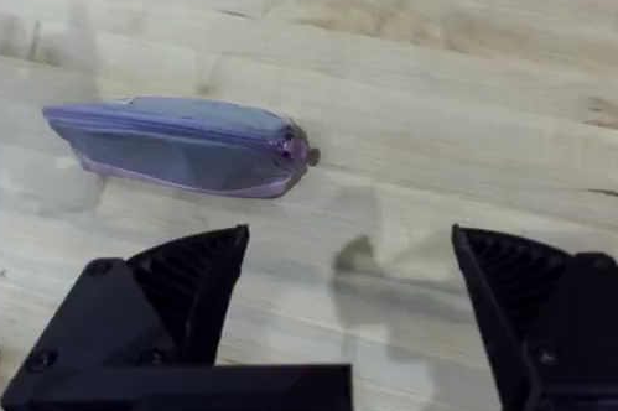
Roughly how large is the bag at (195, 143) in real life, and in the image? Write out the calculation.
Actual span ≈ 22.1 cm
Endpoints: (48, 121), (307, 161)
Span in the image = √((307 - 48)² + (161 - 121)²) = 262 px
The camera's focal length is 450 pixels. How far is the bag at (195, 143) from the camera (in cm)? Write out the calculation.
Depth = focal length · actual span / span in the image = 450 · 22.1 / 262 = 38.0 cm
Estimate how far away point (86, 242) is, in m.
0.459
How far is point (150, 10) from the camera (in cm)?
47.5
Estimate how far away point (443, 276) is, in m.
0.419
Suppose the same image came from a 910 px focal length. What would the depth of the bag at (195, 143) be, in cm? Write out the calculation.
Depth = focal length · actual span / span in the image = 910 · 22.1 / 262 = 76.8 cm
